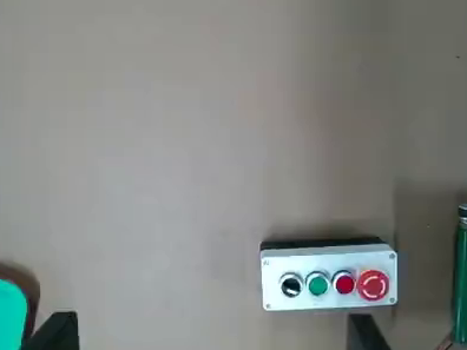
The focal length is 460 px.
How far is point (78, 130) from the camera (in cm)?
62.5
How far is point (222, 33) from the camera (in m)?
0.602
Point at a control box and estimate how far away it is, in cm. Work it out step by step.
Location: (352, 272)
Endpoints: (261, 277), (396, 272)
Span in the image = √((396 − 261)² + (277 − 272)²) = 135 px
True span ≈ 16.7 cm
Distance = focal length × true span ÷ span in the image = 460 × 16.7 ÷ 135 = 56.9 cm
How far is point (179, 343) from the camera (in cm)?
66.3
